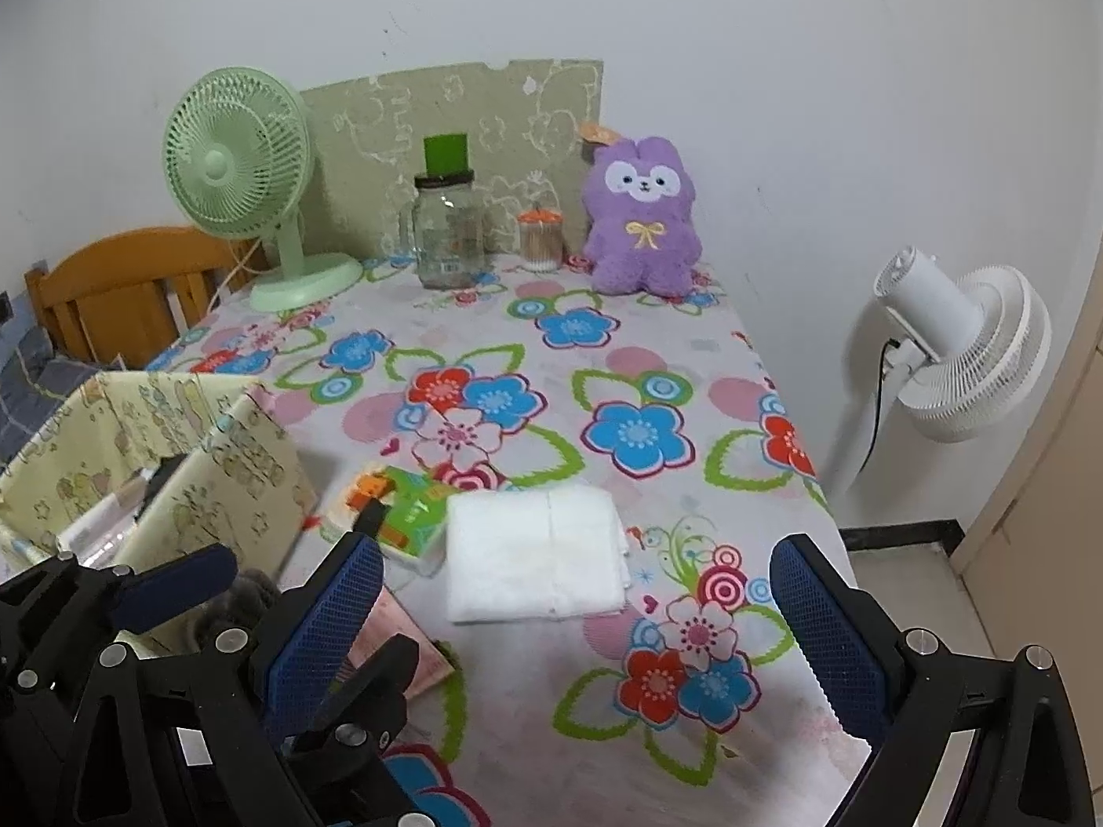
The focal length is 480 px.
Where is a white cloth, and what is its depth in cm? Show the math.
Location: (524, 552)
Endpoints: (448, 559), (626, 547)
Apparent span = sqrt((626 - 448)**2 + (559 - 547)**2) = 178 px
Actual span ~ 8.9 cm
Distance = focal length * actual span / apparent span = 480 * 8.9 / 178 = 24.0 cm
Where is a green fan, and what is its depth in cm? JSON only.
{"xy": [236, 135], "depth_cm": 36.1}
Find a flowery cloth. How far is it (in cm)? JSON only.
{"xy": [664, 741], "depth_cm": 16.9}
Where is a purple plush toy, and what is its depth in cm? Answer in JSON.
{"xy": [638, 191], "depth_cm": 52.0}
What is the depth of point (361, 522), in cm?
23.9
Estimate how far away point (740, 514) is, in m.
0.278
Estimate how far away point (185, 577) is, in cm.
11.2
